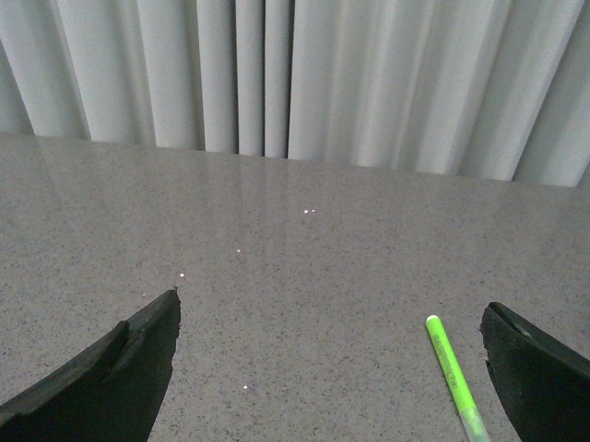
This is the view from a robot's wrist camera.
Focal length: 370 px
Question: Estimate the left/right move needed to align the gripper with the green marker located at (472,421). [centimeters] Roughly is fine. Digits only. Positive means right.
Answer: 13

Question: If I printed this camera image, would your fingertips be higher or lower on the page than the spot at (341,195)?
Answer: lower

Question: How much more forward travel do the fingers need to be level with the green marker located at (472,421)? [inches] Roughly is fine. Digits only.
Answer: 4

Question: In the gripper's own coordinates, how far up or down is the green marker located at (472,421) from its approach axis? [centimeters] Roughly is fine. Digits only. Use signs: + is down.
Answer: 21

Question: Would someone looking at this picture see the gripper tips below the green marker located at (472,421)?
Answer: no

